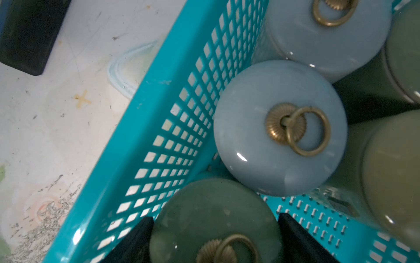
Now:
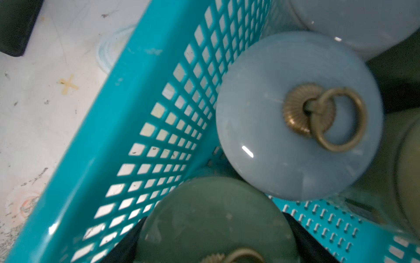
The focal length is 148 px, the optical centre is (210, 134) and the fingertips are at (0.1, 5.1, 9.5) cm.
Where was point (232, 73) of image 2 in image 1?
[227, 94]
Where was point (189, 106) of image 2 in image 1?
[191, 119]
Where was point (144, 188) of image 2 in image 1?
[154, 190]
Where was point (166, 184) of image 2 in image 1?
[171, 186]
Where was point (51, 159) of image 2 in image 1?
[66, 167]
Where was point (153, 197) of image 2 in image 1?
[160, 198]
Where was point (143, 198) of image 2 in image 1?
[152, 198]
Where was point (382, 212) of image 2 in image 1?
[355, 207]
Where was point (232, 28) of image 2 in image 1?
[227, 53]
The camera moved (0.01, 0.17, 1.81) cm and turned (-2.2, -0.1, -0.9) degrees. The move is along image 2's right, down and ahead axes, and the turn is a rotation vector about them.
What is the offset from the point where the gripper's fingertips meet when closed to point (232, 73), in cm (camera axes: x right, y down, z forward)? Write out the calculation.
Same point in image 1: (227, 94)
Lens distortion: small
Without the rotation = (227, 94) rotated by (2.2, 0.1, 0.9) degrees = (228, 88)
Shift in y = 88 - 73 = 15 px
Pixels from centre = 88 - 134 = -46 px
Depth = (focal length * move down - pixels from centre * move ahead) / shift = (148 * 0.17 - (-46) * 1.81) / 15 = (25.16 - (-83.26)) / 15 = 108.42 / 15 = 7.2 cm
Right of the camera ≈ 1.1 cm
Down from the camera ≈ -2.8 cm
Offset = (right, down, depth) - fingertips = (1.1, -2.8, 7.2) - (0.1, 5.1, 9.5) = (1.0, -7.9, -2.3) cm
Between the fingers? no
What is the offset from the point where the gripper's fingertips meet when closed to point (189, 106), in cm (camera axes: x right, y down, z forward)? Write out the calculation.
Same point in image 1: (191, 119)
Lens distortion: small
Without the rotation = (191, 119) rotated by (2.2, 0.1, 0.9) degrees = (191, 113)
Shift in y = 113 - 106 = 7 px, too small to triangulate
Estimated depth ≈ 11.2 cm
Right of the camera = (x - centre x) * depth / focal length = (189 - 210) * 11.2 / 148 = -1.6 cm
Down from the camera = (y - centre y) * depth / focal length = (106 - 134) * 11.2 / 148 = -2.1 cm
Offset = (right, down, depth) - fingertips = (-1.6, -2.1, 11.2) - (0.1, 5.1, 9.5) = (-1.7, -7.2, 1.7) cm
Between the fingers? no
